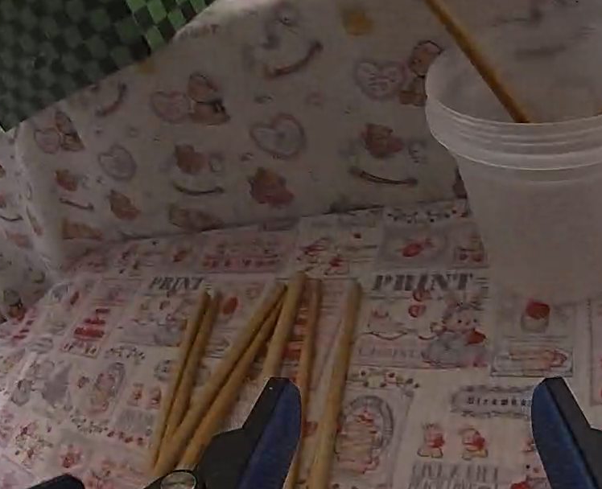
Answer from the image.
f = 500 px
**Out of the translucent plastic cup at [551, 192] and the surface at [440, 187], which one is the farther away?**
The surface at [440, 187].

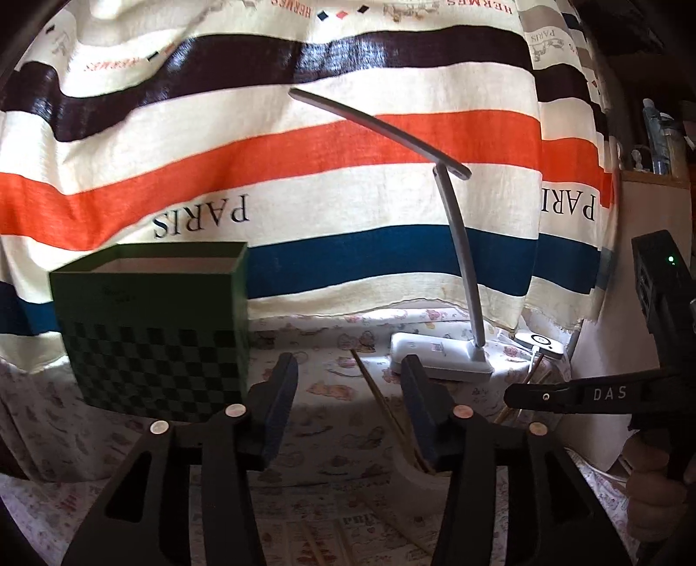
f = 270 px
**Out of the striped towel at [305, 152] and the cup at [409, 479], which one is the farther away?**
The striped towel.

